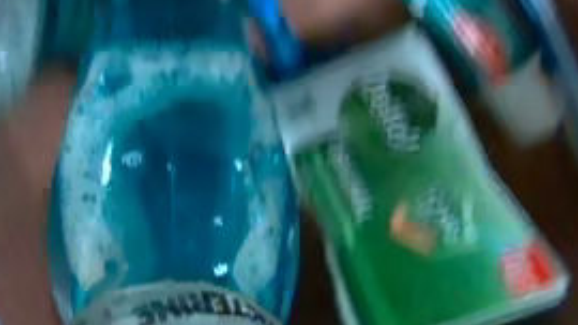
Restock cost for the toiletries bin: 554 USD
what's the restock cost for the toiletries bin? The restock cost for the toiletries bin is 554 USD.
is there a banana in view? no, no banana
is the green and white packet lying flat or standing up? lying flat
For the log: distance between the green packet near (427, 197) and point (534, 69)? 6.8 centimetres
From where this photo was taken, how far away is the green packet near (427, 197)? 20.0 centimetres
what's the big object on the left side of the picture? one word Bottle
